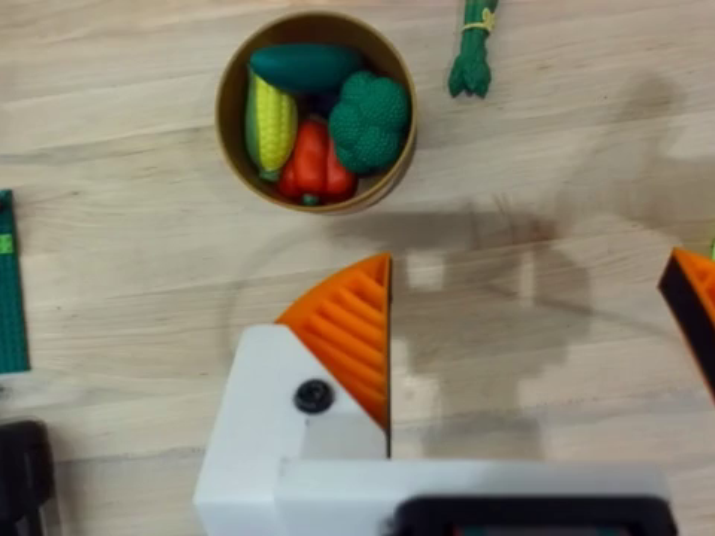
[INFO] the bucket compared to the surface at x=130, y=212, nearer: the bucket
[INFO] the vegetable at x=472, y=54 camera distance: 414mm
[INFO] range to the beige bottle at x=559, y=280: not in frame
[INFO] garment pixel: not in the image
